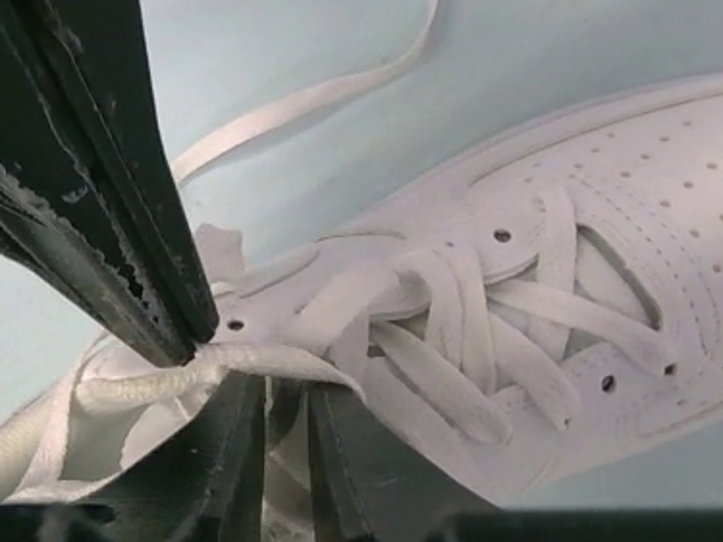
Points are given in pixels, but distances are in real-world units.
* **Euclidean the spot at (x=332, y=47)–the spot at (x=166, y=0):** 73 millimetres
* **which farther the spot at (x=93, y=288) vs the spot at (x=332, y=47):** The spot at (x=332, y=47)
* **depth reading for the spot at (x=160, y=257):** 108 millimetres
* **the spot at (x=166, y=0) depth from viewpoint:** 290 millimetres
